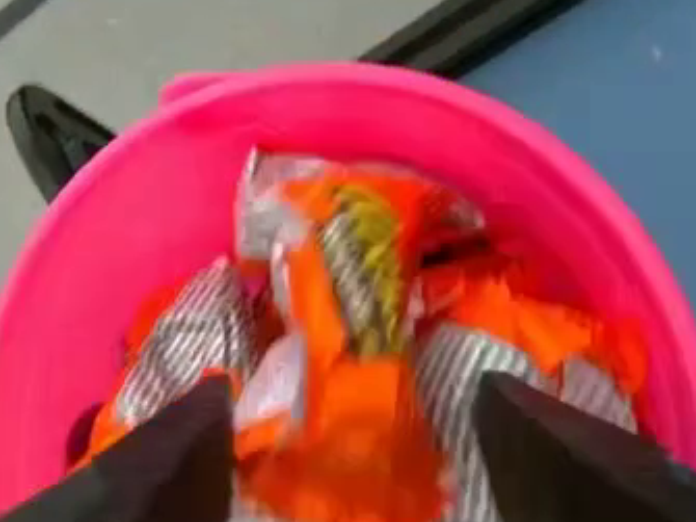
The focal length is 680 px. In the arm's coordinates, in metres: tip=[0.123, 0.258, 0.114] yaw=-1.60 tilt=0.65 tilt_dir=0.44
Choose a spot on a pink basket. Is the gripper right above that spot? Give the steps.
Pink basket: at (131, 231)
Spot straight below the gripper: (362, 417)
Gap right in the picture ≈ -0.058 m
Gap up in the picture ≈ 0.044 m
Picture right, in the arm's axes = (cos(yaw), sin(yaw)) = (cos(-1.60), sin(-1.60)) = (-0.029, -1.000)
Picture up, in the arm's axes = (-sin(yaw), cos(yaw)) = (1.000, -0.029)
Move = gap right * picture right + gap up * picture up = -0.058 * (-0.029, -1.000) + 0.044 * (1.000, -0.029) = (0.046, 0.057) m
Target = tip + move = (0.123, 0.258) + (0.046, 0.057) = (0.169, 0.315) m
Distance to move = sqrt(0.046^2 + 0.057^2) = 0.073 m
Lined up (within 0.02 m)? 0.073 >= 0.02, so no
